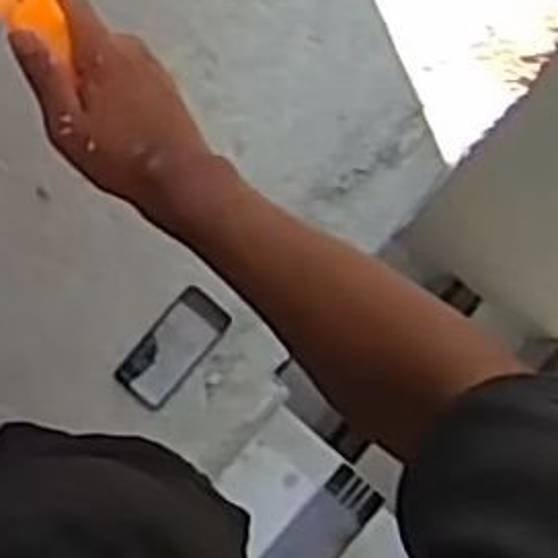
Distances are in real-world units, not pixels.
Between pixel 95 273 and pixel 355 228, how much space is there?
0.41 metres

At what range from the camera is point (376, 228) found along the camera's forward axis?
5.926 feet

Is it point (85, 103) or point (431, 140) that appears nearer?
point (85, 103)

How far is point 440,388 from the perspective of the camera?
1.996ft

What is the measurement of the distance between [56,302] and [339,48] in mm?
535

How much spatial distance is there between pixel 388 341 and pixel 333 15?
1.18 m

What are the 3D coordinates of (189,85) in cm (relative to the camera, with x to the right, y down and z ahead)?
(-12.6, -27.0, 171.2)

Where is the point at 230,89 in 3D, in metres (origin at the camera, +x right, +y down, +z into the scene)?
(-0.069, -0.265, 1.721)

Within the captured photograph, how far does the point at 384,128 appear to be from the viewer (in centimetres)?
178.4

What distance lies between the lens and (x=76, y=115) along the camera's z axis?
27.09 inches

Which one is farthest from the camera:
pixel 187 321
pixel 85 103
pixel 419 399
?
pixel 187 321

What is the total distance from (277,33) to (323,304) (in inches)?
44.33

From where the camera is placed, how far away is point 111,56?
691 mm

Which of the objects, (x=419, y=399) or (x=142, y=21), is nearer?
(x=419, y=399)

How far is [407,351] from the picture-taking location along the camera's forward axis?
0.62m

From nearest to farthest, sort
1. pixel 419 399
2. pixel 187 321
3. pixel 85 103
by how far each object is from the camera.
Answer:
pixel 419 399
pixel 85 103
pixel 187 321

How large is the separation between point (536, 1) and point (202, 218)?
1.23m

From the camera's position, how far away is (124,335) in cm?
164.2

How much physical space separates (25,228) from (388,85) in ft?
1.85

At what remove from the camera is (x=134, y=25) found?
1.71 metres

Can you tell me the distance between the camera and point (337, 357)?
0.65m

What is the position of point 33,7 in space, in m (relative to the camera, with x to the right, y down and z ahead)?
(-0.135, -0.150, 0.671)
